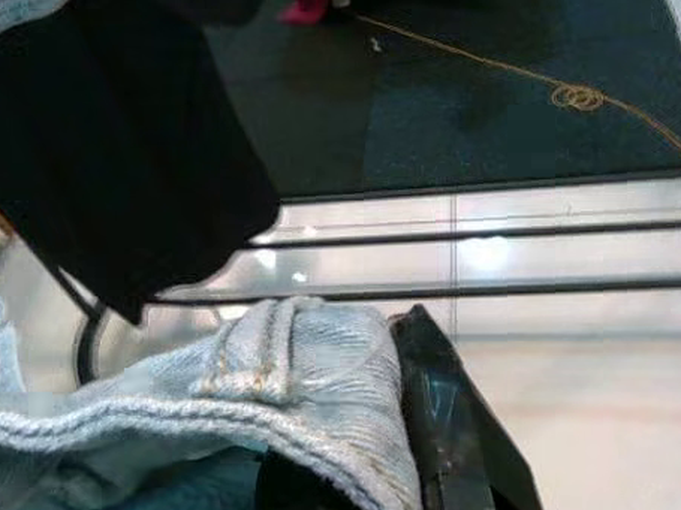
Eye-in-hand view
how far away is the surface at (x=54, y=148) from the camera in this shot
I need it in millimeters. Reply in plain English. The z-distance from the camera to the surface at (x=54, y=148) is 652 millimeters.
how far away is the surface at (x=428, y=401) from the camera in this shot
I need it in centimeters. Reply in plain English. From the lens, the surface at (x=428, y=401) is about 6.9 centimeters away.
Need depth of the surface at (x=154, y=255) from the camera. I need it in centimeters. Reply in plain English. The surface at (x=154, y=255) has a depth from the camera of 80.7 centimeters.
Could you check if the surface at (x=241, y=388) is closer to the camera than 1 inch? no
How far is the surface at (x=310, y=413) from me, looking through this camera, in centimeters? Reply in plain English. The surface at (x=310, y=413) has a depth from the camera of 6.7 centimeters.
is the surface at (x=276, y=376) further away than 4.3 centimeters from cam yes
